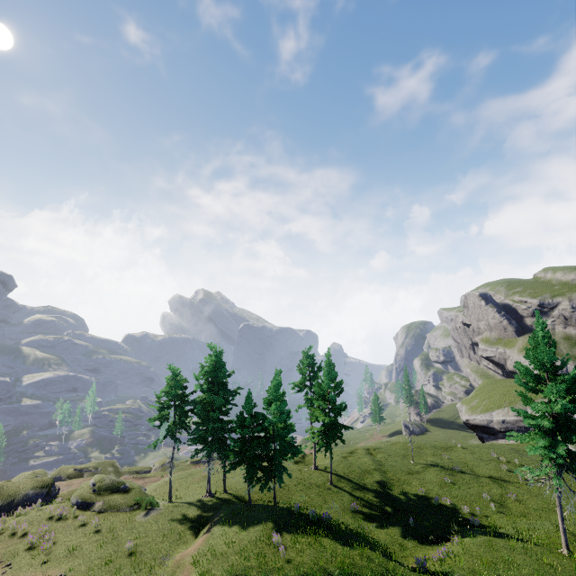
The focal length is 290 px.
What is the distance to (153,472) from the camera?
55719 millimetres

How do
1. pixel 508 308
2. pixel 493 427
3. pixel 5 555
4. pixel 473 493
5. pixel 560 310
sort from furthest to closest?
pixel 508 308
pixel 560 310
pixel 493 427
pixel 473 493
pixel 5 555

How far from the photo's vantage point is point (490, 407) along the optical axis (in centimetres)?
4841

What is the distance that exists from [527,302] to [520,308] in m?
1.94

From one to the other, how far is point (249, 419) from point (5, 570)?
17.7 meters

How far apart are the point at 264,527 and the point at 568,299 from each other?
237 feet

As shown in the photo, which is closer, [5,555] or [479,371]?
[5,555]

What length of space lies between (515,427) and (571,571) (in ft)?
112

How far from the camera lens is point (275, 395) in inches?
977

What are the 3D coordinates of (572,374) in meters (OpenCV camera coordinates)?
(18.92, 5.77, 19.12)

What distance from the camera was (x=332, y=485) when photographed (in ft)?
95.5

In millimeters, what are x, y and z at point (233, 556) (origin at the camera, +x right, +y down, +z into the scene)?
(-3149, 15537, 16656)

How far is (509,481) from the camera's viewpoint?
97.7 ft

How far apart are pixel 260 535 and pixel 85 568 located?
1128cm

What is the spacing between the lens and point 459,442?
201 ft

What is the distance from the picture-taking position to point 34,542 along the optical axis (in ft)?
68.0

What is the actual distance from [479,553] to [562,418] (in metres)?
10.3

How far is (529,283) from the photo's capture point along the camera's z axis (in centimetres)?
7044

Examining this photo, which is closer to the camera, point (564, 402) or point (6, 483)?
point (564, 402)

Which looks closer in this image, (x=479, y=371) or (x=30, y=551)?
(x=30, y=551)

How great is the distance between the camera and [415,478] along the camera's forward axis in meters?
31.0

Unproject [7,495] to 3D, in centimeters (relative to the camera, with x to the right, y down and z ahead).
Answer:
(-2650, 1961, 2722)

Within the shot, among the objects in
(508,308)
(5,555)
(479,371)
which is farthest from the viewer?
(479,371)
